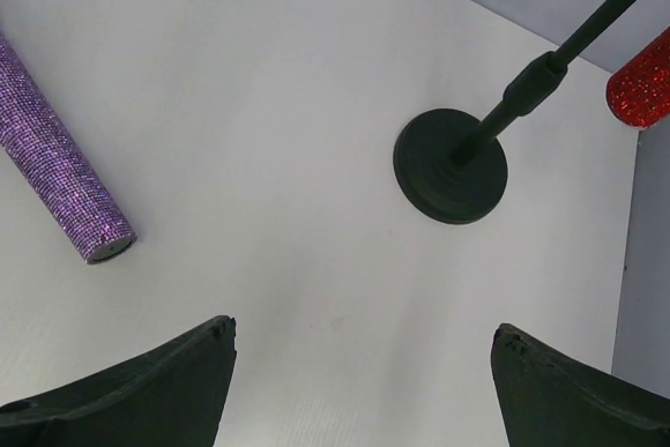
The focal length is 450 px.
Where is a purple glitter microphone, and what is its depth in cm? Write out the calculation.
Pixel: (32, 133)
Edges: (19, 168), (69, 135)
Size in the image = sqrt((69 - 19)^2 + (168 - 135)^2) = 60 px
Physical size: about 3.7 cm
Depth = focal length * physical size / size in the image = 450 * 3.7 / 60 = 27.8 cm
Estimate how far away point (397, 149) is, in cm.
39.7
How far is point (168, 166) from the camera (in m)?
0.344
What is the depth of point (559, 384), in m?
0.094
